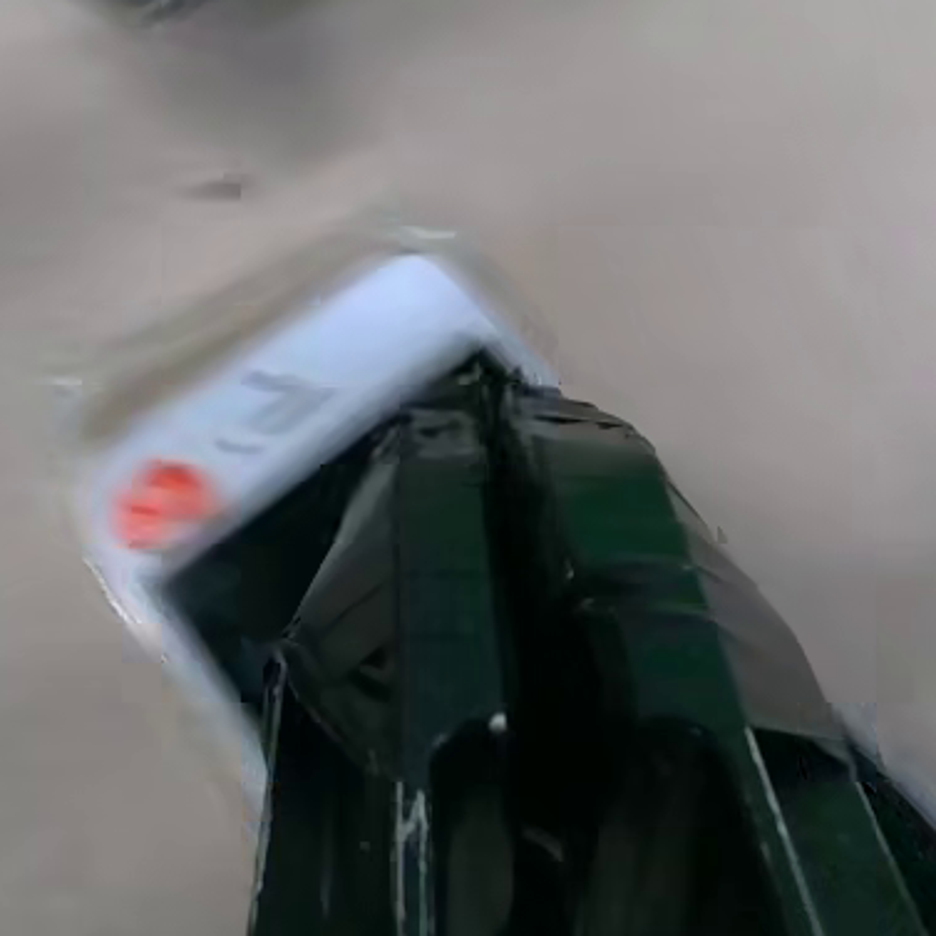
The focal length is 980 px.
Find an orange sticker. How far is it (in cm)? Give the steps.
Pixel: (170, 495)
Edge pixels: (115, 532), (204, 474)
Size in the image = √((204 − 115)² + (532 − 474)²) = 106 px
Real size ≈ 1.3 cm
Depth = focal length × real size / size in the image = 980 × 1.3 / 106 = 12.0 cm
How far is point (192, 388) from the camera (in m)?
0.129
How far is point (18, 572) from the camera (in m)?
0.120
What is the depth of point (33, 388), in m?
0.130
